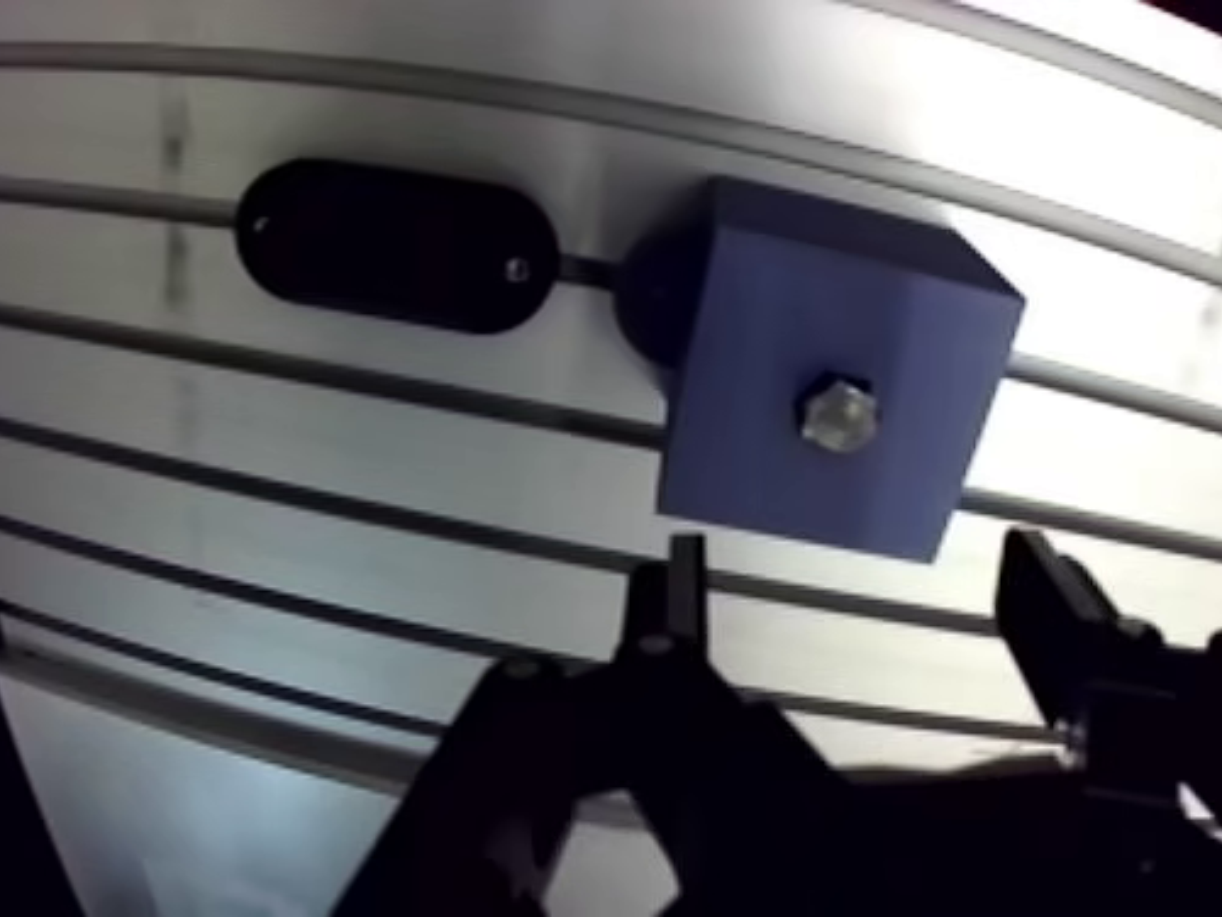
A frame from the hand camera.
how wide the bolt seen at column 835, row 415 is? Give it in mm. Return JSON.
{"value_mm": 17}

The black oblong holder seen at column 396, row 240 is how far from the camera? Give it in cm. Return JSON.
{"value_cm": 25.9}

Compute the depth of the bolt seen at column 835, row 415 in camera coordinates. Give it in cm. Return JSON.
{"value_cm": 21.7}

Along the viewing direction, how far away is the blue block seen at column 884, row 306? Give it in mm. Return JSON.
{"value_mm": 208}

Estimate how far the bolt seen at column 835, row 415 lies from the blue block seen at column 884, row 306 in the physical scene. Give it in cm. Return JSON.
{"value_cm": 2.8}

